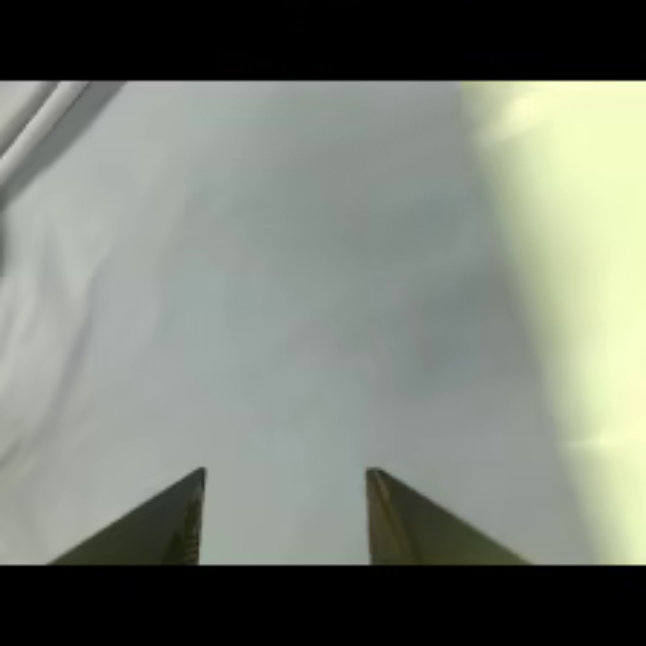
[request] What is the true 3D distance from pixel [379, 419] to pixel [361, 514]?
[reply] 47 mm
[request] Camera-to-pixel [468, 275] range?
[reply] 248 mm
[request] Identify the one closer to the camera: pixel [197, 318] or pixel [379, 419].
[reply] Pixel [379, 419]
[request] Given 700 mm, is pixel [361, 514] nearer the camera than that?
[reply] Yes
